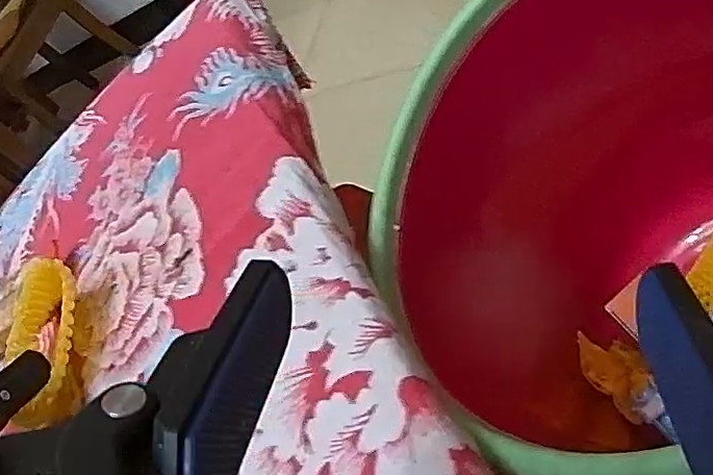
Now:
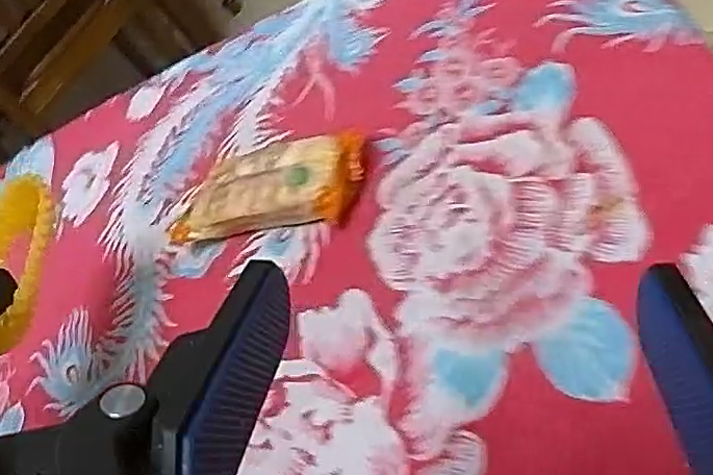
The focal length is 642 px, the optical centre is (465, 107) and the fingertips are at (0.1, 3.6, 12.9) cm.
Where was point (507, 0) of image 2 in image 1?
[154, 107]
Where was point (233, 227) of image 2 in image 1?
[3, 341]
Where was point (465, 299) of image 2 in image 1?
[112, 351]
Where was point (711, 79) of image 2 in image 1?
[263, 126]
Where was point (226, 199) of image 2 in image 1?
out of view
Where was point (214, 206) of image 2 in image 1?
out of view
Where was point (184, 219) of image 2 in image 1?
out of view
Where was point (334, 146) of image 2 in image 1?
[49, 263]
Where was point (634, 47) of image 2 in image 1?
[219, 117]
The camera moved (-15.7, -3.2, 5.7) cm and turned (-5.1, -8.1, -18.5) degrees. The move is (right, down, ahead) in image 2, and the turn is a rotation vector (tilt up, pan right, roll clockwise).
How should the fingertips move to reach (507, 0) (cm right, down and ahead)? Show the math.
Match in image 1: (154, 107)
Lens distortion: too large to triangulate
Depth by eye ≈ 35.2 cm
Right of the camera = (x - centre x) * depth / focal length = (507 - 465) * 35.2 / 642 = 2.3 cm
Down from the camera = (y - centre y) * depth / focal length = (0 - 107) * 35.2 / 642 = -5.9 cm
From the fingertips = (right, down, depth) - fingertips = (2.3, -5.9, 35.2) - (0.1, 3.6, 12.9) = (2.2, -9.5, 22.3) cm
Between the fingers? no
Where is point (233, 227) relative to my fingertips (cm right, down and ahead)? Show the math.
Match in image 1: (3, 341)
Lens distortion: too large to triangulate
Depth by eye ≈ 29.3 cm
Right of the camera ≈ -11.3 cm
Down from the camera ≈ 5.8 cm
From the fingertips = (right, down, depth) - fingertips = (-11.3, 5.8, 29.3) - (0.1, 3.6, 12.9) = (-11.4, 2.2, 16.4) cm
Between the fingers? no
